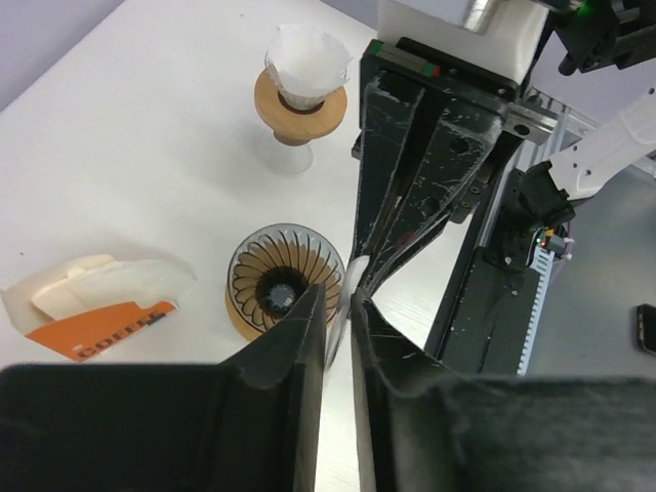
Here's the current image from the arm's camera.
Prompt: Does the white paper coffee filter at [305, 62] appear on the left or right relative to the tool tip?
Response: Pretty sure it's left.

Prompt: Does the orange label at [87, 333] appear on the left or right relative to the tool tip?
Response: Pretty sure it's left.

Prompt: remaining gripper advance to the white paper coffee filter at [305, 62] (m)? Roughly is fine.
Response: Looks like 0.36 meters.

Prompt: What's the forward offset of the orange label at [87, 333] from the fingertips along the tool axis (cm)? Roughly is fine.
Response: It's 12 centimeters.

